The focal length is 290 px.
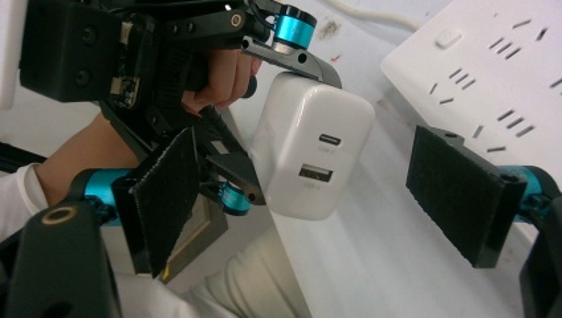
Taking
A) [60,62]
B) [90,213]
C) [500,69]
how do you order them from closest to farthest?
1. [90,213]
2. [60,62]
3. [500,69]

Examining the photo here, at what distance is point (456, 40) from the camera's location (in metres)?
0.184

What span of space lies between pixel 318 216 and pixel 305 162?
2.3 centimetres

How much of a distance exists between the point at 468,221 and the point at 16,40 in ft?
0.554

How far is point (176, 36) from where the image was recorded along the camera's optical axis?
0.455 ft

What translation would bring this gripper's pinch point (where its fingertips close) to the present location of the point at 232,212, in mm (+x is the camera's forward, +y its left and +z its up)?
(25, 32, -19)

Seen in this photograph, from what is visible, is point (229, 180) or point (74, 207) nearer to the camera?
point (74, 207)

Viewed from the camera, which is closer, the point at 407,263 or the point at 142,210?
the point at 142,210

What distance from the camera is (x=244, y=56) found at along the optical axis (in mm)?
198

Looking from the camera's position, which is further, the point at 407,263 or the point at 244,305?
the point at 244,305

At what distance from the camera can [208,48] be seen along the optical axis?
0.470ft

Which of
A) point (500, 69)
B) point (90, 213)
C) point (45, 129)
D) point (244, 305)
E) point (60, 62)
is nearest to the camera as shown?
point (90, 213)

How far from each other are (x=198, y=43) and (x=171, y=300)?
1.243 ft

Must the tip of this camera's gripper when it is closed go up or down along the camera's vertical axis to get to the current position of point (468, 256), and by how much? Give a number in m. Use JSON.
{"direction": "down", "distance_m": 0.021}

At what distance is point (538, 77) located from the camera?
5.68 inches

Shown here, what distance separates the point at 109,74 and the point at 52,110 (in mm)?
2134

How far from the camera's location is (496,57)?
16.3cm

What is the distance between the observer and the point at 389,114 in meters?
0.233

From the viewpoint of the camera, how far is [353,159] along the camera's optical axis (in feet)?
0.329

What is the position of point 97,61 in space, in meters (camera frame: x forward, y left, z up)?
(0.136, 0.087, 0.046)

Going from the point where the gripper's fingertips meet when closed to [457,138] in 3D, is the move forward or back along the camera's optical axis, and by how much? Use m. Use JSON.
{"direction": "back", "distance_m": 0.019}

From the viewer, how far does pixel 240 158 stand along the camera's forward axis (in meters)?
0.145

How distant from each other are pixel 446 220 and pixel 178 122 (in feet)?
0.422

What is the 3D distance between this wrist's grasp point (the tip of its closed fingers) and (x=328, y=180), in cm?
1.3

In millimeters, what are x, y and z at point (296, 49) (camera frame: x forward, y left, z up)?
(115, -6, 44)

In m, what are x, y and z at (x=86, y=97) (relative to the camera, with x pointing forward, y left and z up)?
(0.138, 0.094, 0.030)

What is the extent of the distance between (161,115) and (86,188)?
75 mm
